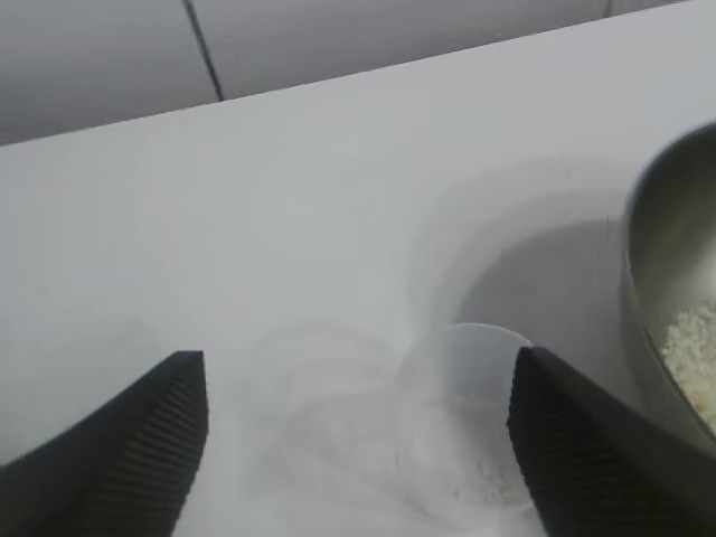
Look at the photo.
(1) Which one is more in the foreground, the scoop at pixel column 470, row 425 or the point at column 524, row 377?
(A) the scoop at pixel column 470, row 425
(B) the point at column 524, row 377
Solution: B
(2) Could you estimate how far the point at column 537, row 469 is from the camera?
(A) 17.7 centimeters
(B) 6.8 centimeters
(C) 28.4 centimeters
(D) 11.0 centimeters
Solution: D
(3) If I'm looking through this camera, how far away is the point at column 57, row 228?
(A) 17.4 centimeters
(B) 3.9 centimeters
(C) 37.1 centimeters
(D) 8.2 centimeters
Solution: C
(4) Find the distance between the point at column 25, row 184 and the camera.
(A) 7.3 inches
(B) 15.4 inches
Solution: B
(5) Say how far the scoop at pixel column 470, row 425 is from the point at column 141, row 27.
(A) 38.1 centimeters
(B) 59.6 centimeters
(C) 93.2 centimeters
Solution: A
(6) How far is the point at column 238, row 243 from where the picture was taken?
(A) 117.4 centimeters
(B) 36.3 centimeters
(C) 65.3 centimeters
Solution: B
